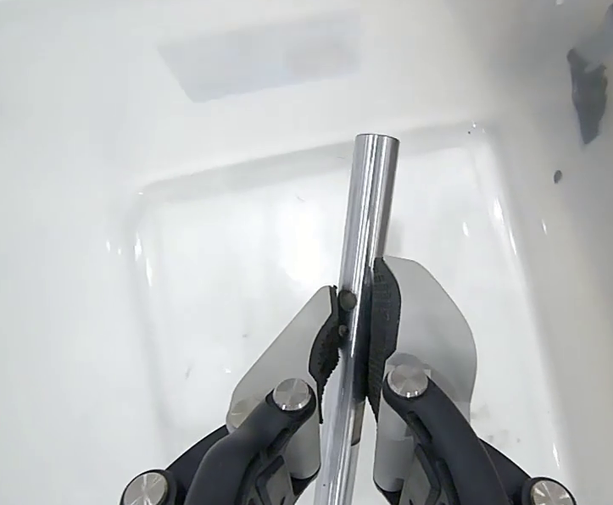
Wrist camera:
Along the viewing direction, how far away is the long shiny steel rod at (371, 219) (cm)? approx. 12.7 cm
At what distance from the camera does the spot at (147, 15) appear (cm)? approx. 12.7 cm
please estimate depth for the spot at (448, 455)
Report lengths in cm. approx. 7.0 cm
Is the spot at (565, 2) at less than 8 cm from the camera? no
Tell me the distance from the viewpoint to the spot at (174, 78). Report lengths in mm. approx. 154 mm
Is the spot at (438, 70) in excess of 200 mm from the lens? no
